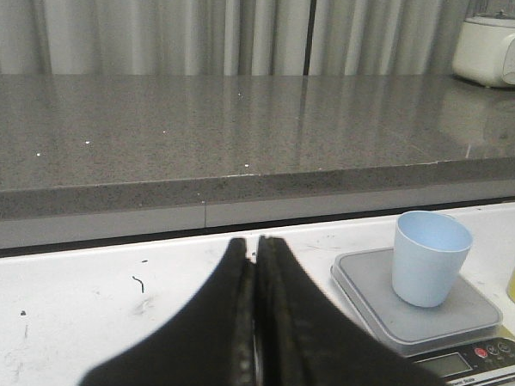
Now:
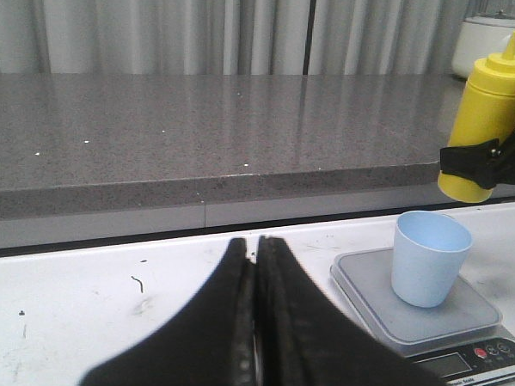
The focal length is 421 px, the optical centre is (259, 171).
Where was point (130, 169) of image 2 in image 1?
[130, 170]
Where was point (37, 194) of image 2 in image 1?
[38, 195]
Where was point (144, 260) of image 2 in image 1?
[144, 261]
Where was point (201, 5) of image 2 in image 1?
[202, 6]
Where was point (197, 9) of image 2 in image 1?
[197, 9]
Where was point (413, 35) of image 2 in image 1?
[414, 36]
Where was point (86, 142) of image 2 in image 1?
[87, 142]
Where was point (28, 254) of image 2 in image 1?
[29, 255]
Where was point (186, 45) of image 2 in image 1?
[187, 46]
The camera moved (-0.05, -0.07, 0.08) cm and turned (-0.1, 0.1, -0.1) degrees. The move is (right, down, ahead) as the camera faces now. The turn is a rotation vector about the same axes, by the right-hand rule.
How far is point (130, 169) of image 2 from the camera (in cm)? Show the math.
Same point in image 1: (130, 170)
Lens distortion: small
With the camera's turn undone = (130, 170) rotated by (0.1, -0.1, 0.1) degrees = (129, 169)
Shift in x = 129 - 130 = -1 px, too small to triangulate
Depth by eye ≈ 59.5 cm
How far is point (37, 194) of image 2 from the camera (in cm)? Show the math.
Same point in image 1: (38, 195)
Lens distortion: small
With the camera's turn undone = (38, 195) rotated by (0.1, -0.1, 0.1) degrees = (37, 194)
Shift in x = 37 - 37 = 0 px, too small to triangulate
Depth by eye ≈ 53.5 cm
